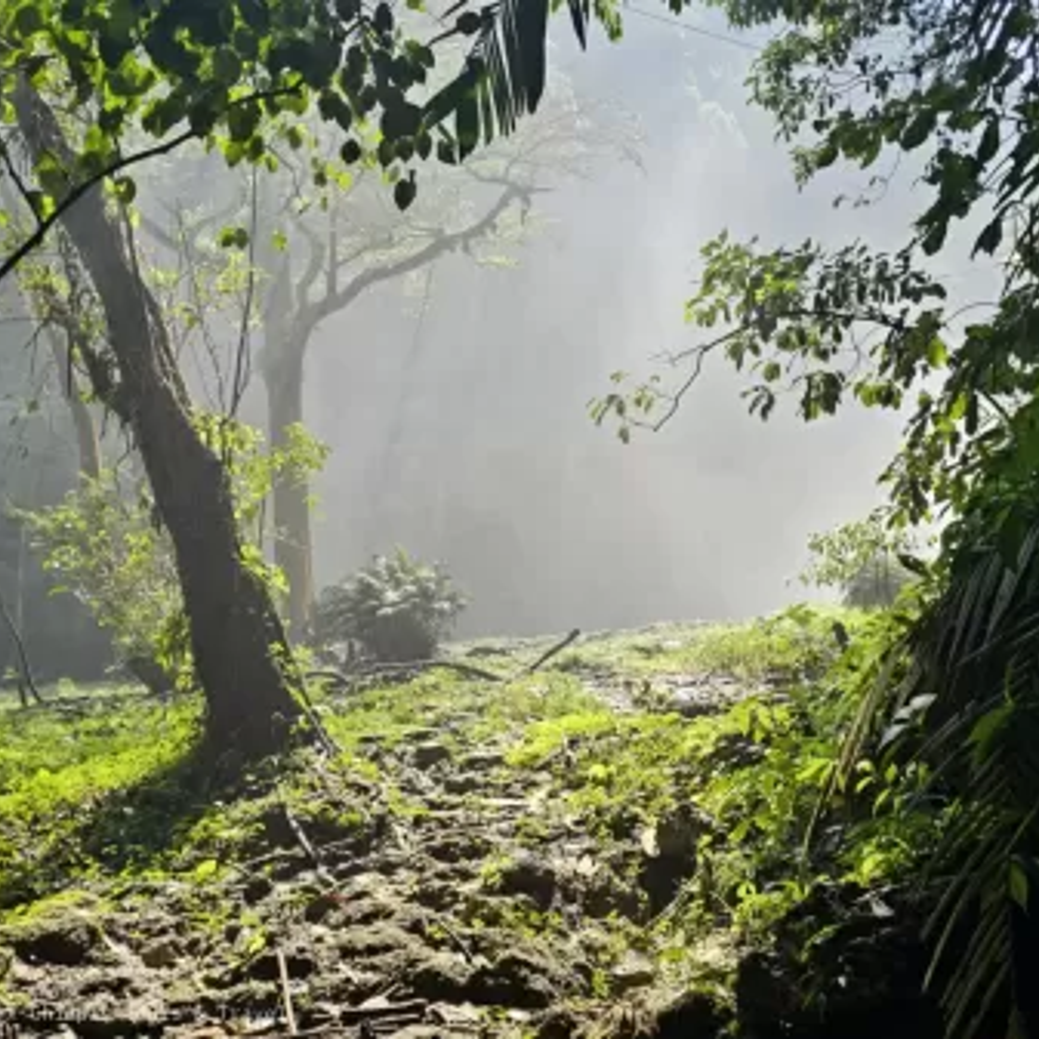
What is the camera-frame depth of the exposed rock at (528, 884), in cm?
342.6
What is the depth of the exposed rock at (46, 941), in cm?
319.9
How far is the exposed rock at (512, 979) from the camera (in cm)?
268.9
